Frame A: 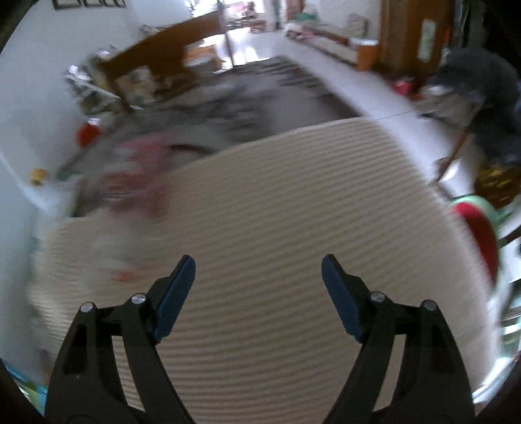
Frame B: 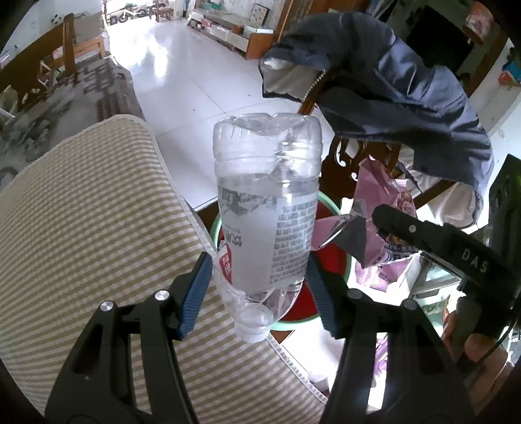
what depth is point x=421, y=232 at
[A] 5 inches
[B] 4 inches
B
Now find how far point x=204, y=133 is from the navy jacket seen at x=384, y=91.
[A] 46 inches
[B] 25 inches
A
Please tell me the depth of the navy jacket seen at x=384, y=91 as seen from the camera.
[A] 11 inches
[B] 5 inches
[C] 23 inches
A
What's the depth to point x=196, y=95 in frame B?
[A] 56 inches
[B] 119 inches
A
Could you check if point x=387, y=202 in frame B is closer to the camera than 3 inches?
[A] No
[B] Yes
A
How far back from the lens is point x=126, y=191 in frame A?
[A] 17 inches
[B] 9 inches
B
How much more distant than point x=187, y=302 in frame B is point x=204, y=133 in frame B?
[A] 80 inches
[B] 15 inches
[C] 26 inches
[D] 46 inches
D
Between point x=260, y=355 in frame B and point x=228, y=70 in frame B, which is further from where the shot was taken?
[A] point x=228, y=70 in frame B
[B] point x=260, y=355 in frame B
A
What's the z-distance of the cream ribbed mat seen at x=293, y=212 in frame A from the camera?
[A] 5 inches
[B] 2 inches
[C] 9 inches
C
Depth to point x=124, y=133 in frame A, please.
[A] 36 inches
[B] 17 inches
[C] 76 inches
B
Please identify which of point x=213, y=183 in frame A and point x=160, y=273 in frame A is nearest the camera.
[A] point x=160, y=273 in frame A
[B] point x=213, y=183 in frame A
A
